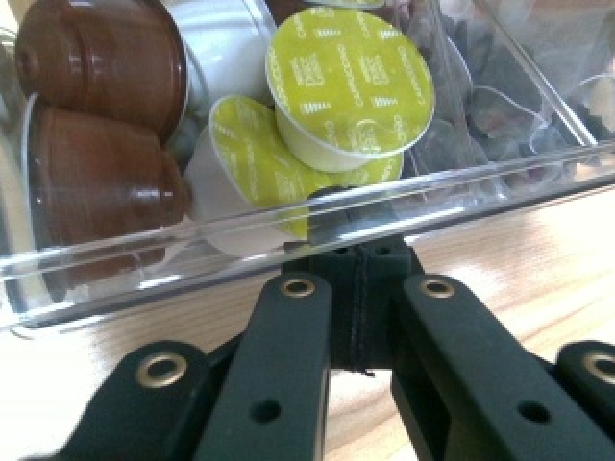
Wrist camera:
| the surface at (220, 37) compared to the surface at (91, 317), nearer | The surface at (91, 317) |
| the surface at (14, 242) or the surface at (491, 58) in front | The surface at (14, 242) |
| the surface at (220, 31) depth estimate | 0.129 meters |
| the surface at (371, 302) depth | 0.090 meters |
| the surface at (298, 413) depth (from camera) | 0.051 meters |
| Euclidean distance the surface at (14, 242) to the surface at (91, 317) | 0.022 meters |
